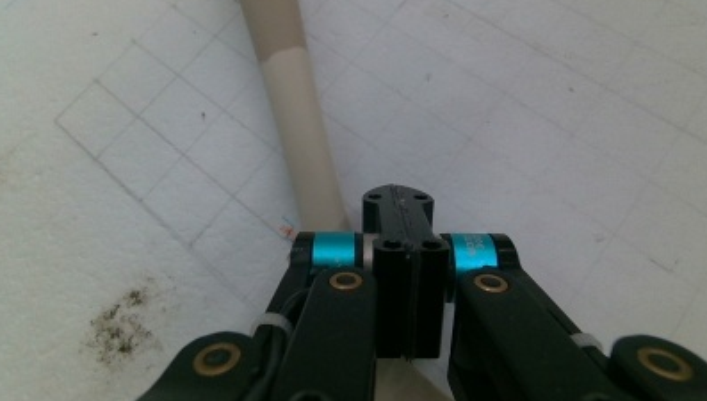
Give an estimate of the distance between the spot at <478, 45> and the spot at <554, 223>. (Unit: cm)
Approx. 6.3 cm

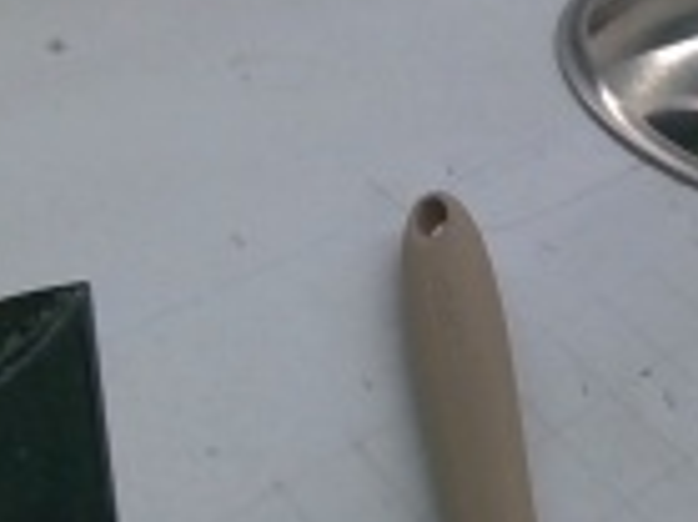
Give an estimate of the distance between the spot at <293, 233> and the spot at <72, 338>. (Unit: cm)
Approx. 20.3 cm

